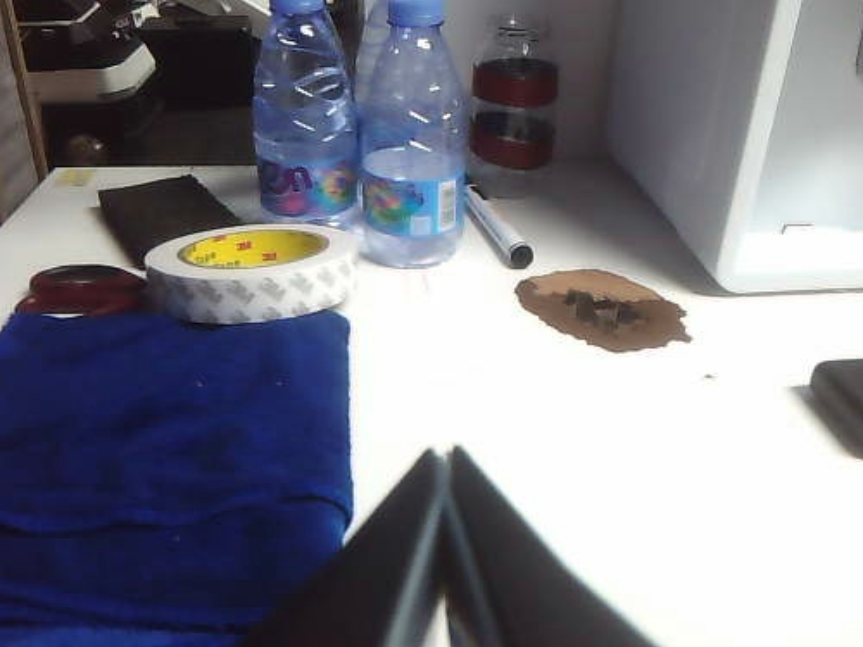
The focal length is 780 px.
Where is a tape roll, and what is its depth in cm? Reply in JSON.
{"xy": [252, 271], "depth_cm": 39.5}
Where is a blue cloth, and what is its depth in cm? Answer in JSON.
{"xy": [130, 473], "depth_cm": 30.4}
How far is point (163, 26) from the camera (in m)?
3.263
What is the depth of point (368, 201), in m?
0.485
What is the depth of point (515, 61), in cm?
56.9
